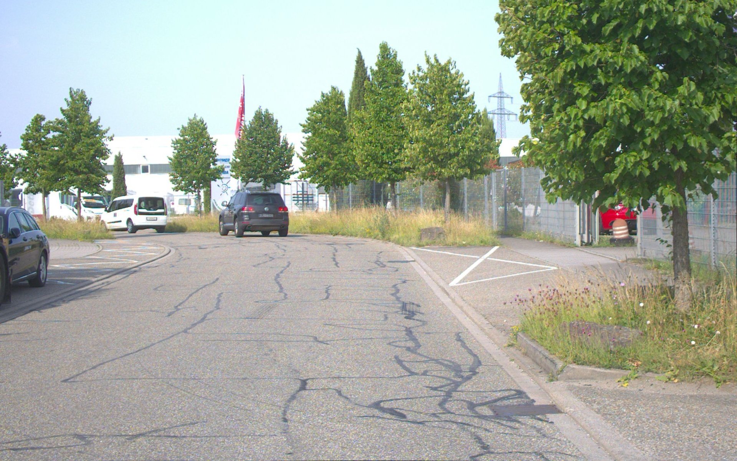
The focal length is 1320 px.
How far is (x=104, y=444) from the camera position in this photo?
8.57m

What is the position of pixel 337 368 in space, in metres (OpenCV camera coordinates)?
(-0.26, 1.31, 12.22)

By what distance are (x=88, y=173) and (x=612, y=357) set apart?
1697 inches

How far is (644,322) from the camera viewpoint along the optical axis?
38.4 ft

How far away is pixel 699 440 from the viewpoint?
8248mm

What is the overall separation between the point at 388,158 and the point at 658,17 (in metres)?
34.0

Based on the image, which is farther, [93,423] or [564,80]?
[564,80]

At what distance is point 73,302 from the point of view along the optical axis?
20908 mm

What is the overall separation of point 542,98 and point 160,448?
5.22m

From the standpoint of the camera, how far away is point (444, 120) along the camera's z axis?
37992 millimetres

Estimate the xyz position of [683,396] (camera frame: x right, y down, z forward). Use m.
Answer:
(2.38, 1.27, 9.86)

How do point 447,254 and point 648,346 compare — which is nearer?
point 648,346

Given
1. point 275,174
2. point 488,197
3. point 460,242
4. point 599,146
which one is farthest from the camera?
point 275,174

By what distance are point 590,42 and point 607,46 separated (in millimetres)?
181

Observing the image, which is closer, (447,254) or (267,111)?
(447,254)

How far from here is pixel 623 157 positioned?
1237cm

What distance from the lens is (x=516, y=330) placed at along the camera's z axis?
1520cm

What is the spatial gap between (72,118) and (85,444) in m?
44.8

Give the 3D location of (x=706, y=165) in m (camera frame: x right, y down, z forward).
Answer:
(3.00, -0.53, 11.59)

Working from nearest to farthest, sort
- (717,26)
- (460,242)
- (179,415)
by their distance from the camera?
1. (179,415)
2. (717,26)
3. (460,242)

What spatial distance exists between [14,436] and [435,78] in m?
29.5

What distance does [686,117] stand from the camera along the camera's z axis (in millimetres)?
10876

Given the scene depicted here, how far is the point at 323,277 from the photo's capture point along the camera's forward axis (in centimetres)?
2504
